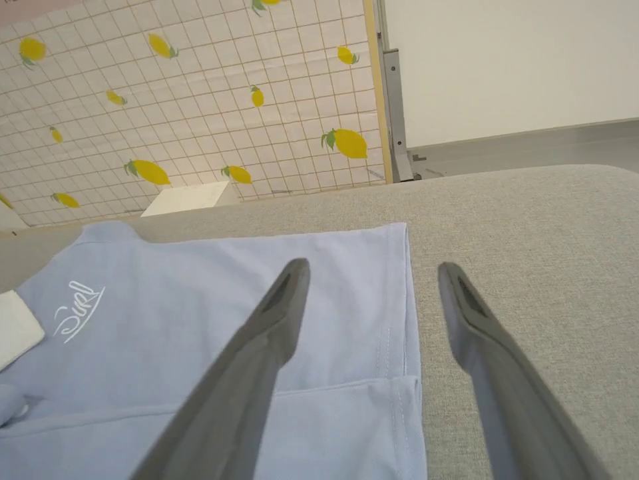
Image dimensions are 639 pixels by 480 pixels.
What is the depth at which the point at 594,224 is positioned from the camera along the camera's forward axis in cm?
27.9

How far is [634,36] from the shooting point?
741 millimetres

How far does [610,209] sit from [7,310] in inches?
23.99

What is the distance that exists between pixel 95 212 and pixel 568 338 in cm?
133.7

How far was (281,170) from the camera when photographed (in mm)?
974

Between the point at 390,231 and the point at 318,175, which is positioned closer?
the point at 390,231

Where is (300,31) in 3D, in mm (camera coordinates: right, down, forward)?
(-41, -459, 729)

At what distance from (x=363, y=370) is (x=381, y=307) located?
0.052m

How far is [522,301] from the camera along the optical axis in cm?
23.5

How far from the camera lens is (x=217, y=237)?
400 millimetres

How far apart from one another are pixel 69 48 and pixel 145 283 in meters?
0.792

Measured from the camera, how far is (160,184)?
41.80 inches

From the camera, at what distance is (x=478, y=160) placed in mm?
1040

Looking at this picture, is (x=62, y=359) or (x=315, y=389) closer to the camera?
(x=315, y=389)

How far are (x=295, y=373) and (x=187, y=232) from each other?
260mm

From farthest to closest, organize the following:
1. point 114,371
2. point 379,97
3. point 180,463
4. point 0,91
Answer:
point 0,91, point 379,97, point 114,371, point 180,463

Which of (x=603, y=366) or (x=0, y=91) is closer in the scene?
(x=603, y=366)

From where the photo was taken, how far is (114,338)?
30.9 cm

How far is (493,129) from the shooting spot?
3.182ft

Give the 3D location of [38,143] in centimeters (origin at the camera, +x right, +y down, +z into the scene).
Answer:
(-80.0, -27.8, 101.3)

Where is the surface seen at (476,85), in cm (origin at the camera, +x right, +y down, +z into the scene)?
(45.3, -44.5, 89.5)

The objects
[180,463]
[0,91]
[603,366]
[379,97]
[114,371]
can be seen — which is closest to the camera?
[180,463]

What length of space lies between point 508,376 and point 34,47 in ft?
3.772
